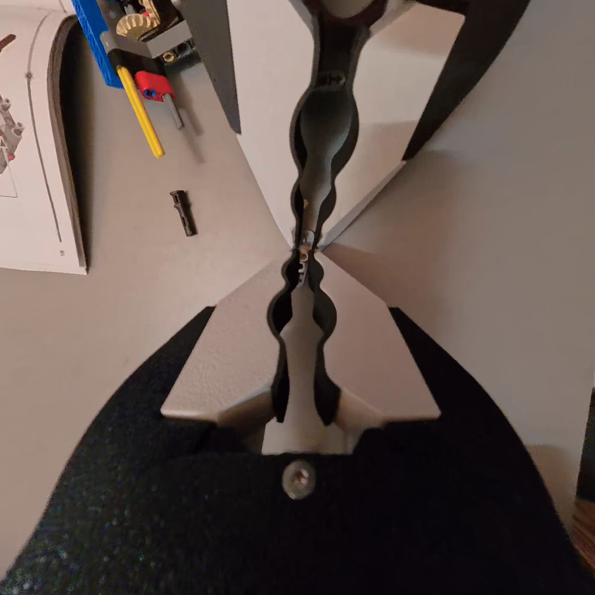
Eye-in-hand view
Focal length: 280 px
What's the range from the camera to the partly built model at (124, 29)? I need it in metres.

0.12 m.

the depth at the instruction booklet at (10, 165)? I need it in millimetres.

137 mm.

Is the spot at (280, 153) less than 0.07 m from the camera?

Nope.

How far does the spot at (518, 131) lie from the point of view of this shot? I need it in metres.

0.14 m.

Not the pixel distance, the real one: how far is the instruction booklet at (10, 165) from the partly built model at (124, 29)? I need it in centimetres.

8 cm.

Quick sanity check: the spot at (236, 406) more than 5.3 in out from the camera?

Nope.

